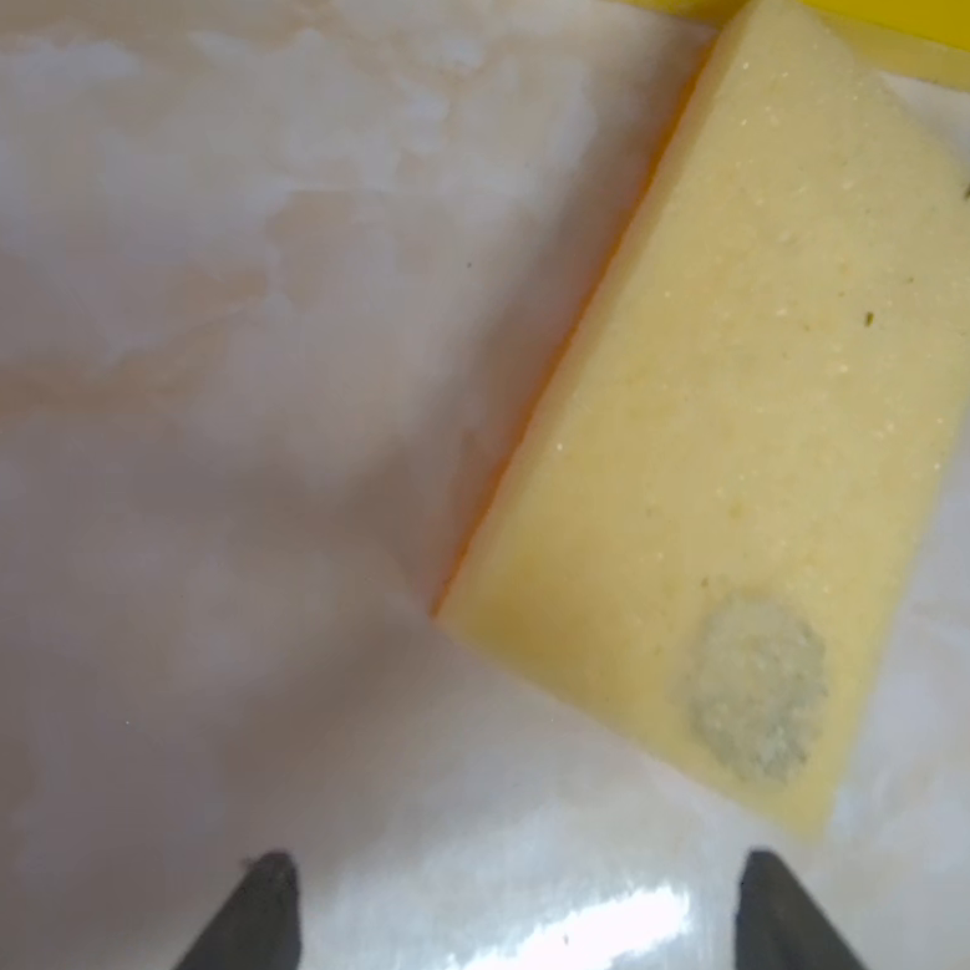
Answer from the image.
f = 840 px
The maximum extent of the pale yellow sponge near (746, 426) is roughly 4.4 inches.
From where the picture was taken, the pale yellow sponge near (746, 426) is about 5.2 inches away.
